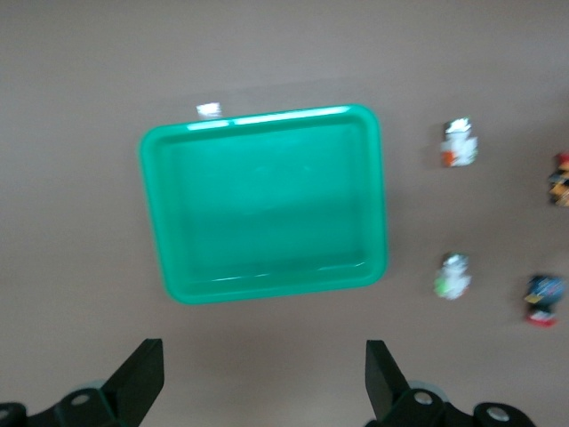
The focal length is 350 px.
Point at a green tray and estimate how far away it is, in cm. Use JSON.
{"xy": [268, 205], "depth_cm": 52.1}
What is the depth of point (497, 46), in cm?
47.8
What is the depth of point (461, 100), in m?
0.493
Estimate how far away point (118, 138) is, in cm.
50.0
